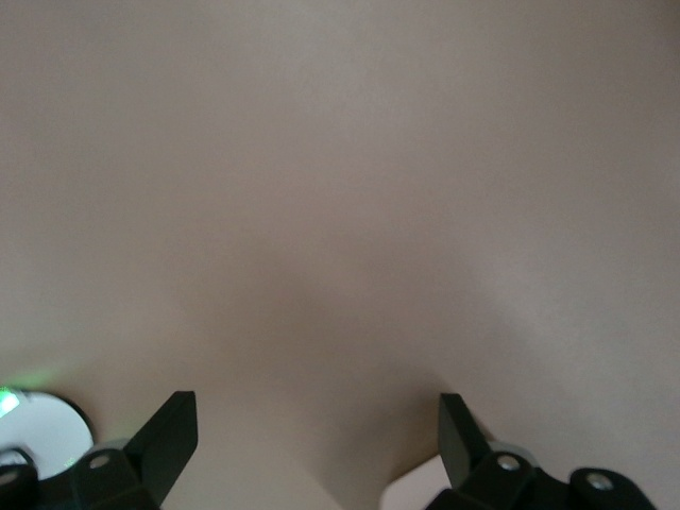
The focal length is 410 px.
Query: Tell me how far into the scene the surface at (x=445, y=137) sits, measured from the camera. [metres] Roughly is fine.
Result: about 0.49 m
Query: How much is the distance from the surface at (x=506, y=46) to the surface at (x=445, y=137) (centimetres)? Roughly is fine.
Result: about 12 cm
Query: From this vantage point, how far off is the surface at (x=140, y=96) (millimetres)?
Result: about 512 mm
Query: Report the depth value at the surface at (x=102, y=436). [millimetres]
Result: about 646 mm
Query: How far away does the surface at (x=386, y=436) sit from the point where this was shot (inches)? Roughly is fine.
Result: about 24 in
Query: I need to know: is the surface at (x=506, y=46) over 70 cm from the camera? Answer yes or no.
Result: no
